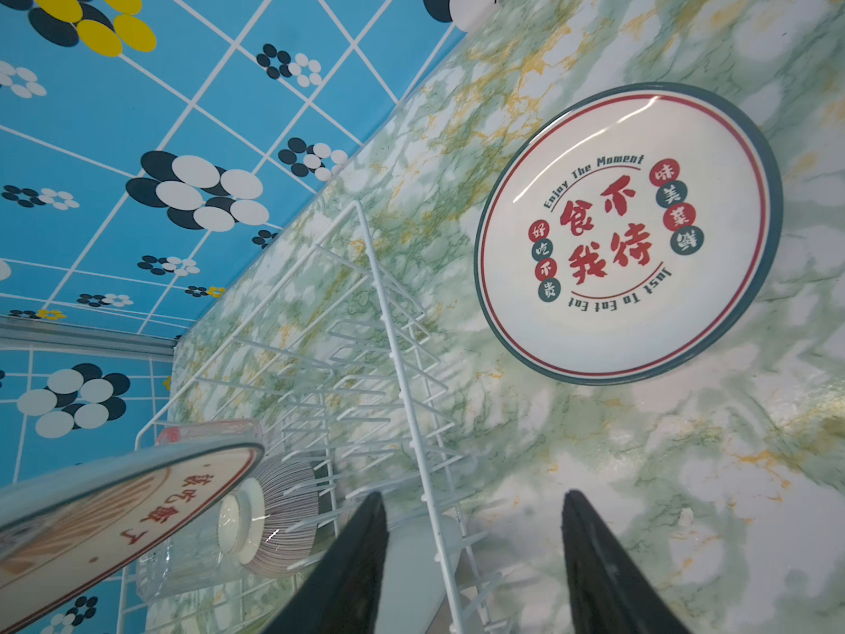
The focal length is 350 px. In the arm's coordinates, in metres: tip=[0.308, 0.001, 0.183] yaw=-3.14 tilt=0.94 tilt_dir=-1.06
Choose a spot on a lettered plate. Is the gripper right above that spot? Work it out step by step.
Lettered plate: at (627, 230)
Where the gripper would land: (619, 462)
Gap right in the picture ~ 0.029 m
Gap up in the picture ~ 0.142 m
Picture right, in the arm's axes = (cos(yaw), sin(yaw)) = (cos(-3.14), sin(-3.14)) = (-1.000, -0.002)
Picture up, in the arm's axes = (-sin(yaw), cos(yaw)) = (0.002, -1.000)
Move = gap right * picture right + gap up * picture up = 0.029 * (-1.000, -0.002) + 0.142 * (0.002, -1.000) = (-0.029, -0.142) m
Target = tip + move = (0.308, 0.001) + (-0.029, -0.142) = (0.279, -0.141) m
Distance to move = sqrt((-0.029)**2 + (-0.142)**2) = 0.145 m
Lined up (within 0.02 m)? 0.145 >= 0.02, so no
